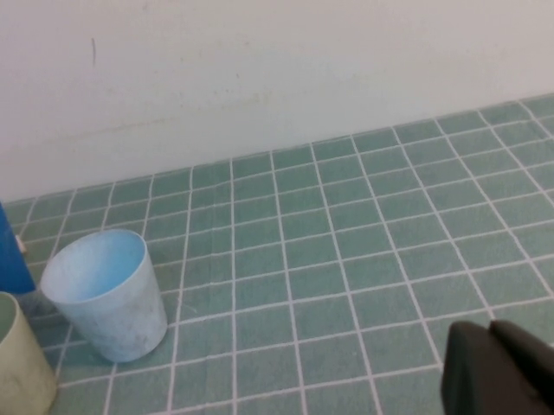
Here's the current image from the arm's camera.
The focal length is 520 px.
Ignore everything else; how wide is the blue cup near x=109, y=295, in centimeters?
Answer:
6.8 centimeters
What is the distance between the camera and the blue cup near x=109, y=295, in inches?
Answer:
13.7 inches
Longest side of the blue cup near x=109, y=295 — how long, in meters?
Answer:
0.100 meters
